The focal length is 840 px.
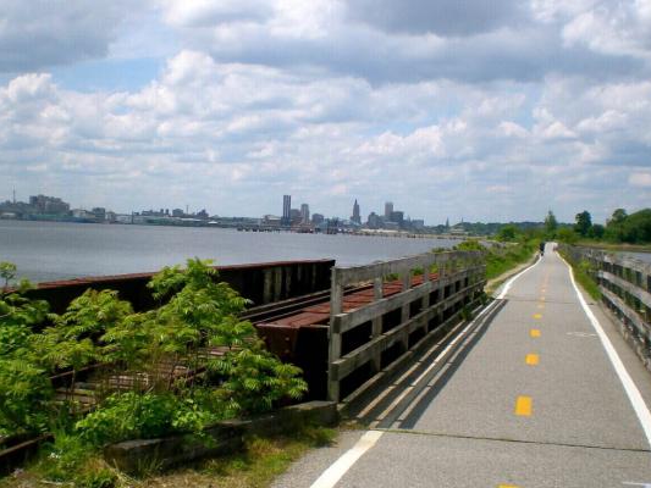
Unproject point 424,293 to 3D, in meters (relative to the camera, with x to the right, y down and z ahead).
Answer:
(1.62, 0.81, 13.96)

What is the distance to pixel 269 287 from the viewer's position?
16.4m

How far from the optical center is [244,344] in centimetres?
766

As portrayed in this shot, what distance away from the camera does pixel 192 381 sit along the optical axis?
777 cm

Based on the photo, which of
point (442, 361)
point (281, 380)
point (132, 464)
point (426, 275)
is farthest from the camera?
point (426, 275)

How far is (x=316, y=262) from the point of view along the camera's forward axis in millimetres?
19938

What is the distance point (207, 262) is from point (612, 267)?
570 inches

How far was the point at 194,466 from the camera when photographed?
21.2 ft

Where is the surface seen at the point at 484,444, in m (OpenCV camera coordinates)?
(1.45, 1.85, 7.83)

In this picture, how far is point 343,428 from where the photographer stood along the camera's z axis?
8.27m

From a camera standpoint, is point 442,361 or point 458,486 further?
point 442,361

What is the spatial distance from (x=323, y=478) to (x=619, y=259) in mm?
13383

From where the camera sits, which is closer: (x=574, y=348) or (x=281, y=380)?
(x=281, y=380)

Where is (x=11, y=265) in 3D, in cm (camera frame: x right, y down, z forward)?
(-312, 21, 824)

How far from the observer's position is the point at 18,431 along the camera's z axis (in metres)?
6.59

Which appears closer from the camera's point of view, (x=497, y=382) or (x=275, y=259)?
(x=497, y=382)

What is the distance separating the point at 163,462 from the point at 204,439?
0.41m

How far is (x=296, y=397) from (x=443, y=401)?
2.53 metres

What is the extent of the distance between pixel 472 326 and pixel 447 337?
2.16 m

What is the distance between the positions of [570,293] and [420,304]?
15335 mm

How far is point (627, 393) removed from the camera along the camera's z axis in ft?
35.0

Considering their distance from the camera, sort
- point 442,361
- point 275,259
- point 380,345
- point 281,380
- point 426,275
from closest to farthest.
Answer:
point 281,380 < point 380,345 < point 442,361 < point 426,275 < point 275,259

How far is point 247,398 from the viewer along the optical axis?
7532 mm
